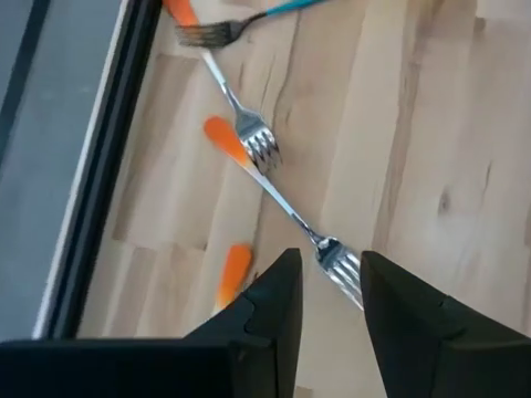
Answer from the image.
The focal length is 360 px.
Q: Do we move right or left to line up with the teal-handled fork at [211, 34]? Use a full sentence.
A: With respect to the fingers, the teal-handled fork at [211, 34] is located on the left.
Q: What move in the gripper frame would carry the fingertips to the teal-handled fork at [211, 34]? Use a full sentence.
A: The hand-frame displacement from the fingertips to the teal-handled fork at [211, 34] is 88 mm left, 87 mm up and 249 mm forward.
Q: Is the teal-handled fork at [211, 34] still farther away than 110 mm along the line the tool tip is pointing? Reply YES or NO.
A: YES
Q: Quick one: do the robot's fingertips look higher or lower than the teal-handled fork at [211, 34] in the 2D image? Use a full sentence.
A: In the 2D image, the robot's fingertips appear lower than the teal-handled fork at [211, 34].
